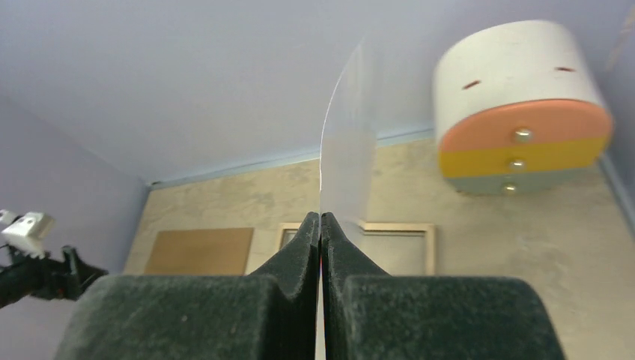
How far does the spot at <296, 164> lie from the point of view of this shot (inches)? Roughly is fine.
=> Approx. 33 in
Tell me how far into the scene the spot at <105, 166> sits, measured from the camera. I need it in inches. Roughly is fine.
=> Approx. 36 in
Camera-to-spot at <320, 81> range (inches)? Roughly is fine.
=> Approx. 25 in
